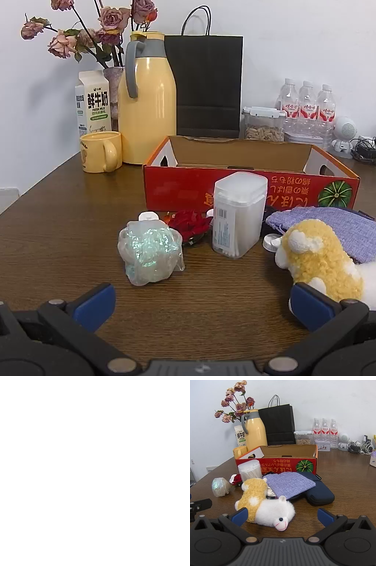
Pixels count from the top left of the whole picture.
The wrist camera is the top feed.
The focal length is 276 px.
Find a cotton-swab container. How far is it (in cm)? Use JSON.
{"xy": [239, 214], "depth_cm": 28.5}
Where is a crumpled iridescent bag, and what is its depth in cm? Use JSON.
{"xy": [150, 253], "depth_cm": 24.8}
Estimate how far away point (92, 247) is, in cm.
32.6
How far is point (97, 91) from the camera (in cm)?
61.7
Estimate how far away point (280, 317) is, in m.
0.236
